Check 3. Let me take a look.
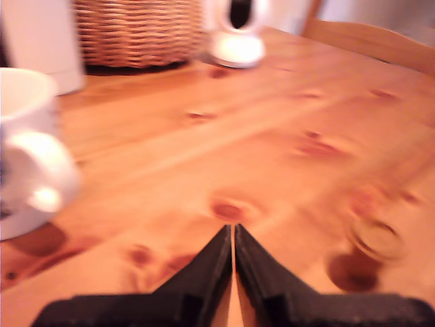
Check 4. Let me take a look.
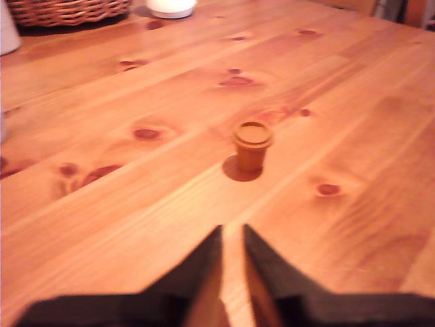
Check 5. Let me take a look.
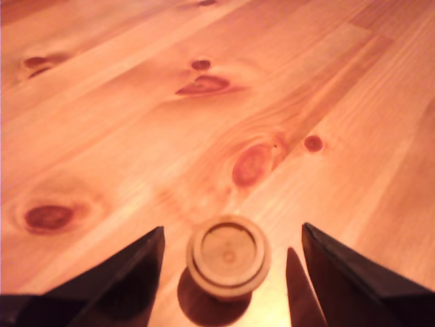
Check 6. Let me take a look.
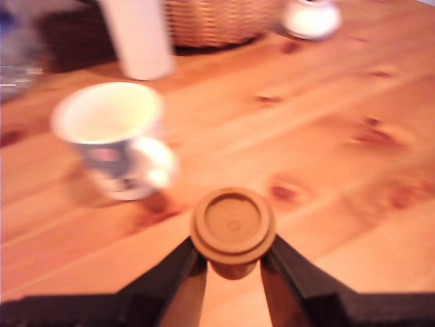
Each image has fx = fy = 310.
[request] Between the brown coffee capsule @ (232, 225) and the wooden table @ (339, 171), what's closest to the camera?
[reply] The brown coffee capsule is closest.
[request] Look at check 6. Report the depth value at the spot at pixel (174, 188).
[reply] Close to 295 mm.
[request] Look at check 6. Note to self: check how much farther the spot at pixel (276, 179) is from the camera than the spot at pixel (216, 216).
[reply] Something like 186 mm.
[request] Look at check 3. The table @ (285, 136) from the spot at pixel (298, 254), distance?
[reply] Somewhere around 138 mm.
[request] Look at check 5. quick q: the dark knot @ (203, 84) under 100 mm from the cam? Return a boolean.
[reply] False
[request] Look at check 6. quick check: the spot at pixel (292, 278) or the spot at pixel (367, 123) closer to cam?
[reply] It's the spot at pixel (292, 278).
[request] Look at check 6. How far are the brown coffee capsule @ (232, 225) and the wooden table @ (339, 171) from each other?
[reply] Close to 222 mm.
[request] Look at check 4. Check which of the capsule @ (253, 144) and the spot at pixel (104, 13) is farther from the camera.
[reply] The spot at pixel (104, 13), by depth.
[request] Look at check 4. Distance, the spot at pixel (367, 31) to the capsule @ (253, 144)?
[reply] Looks like 371 mm.
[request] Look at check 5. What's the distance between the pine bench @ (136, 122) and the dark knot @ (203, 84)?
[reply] About 57 mm.
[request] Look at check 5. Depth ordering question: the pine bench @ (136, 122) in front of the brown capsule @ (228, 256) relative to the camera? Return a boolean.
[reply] False
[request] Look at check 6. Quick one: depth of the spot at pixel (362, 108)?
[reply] I'd estimate 359 mm.
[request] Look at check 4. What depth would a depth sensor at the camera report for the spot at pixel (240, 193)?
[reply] The spot at pixel (240, 193) sits about 210 mm away.
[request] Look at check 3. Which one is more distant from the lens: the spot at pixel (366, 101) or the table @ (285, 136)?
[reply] The spot at pixel (366, 101) is further away.
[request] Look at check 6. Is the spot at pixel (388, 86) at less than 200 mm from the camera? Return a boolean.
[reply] False
